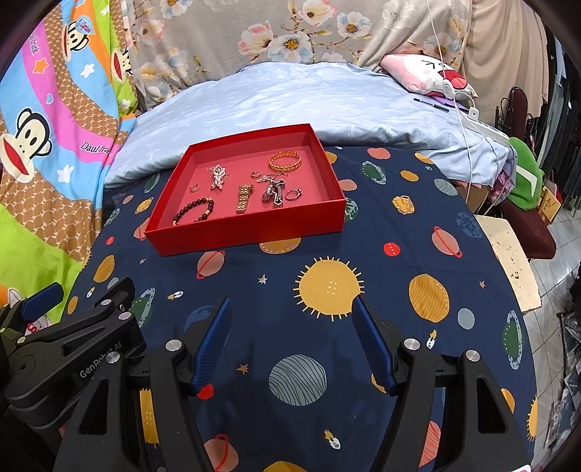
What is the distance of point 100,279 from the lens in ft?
0.83

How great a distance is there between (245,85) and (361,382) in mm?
1019

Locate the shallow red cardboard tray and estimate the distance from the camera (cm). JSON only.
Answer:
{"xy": [247, 232], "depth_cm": 25.0}

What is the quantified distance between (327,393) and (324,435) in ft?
0.13

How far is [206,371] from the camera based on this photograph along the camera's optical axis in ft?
0.24

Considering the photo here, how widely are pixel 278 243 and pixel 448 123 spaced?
2.015 ft

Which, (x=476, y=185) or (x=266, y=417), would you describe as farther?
(x=476, y=185)

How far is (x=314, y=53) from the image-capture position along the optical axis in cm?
81.5

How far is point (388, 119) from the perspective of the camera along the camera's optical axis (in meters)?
0.43

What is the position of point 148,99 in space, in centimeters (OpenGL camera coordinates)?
(-77.4, 78.3, -84.2)

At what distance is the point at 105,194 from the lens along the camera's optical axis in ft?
1.33

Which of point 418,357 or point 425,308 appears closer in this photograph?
point 418,357

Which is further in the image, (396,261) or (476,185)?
(476,185)

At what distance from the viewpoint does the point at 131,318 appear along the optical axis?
0.08 m

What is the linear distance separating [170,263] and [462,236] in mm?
394

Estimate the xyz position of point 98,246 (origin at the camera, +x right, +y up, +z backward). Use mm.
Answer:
(-358, -4, -302)

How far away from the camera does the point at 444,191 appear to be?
1.005 feet

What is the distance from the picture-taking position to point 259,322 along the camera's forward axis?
20.5 cm
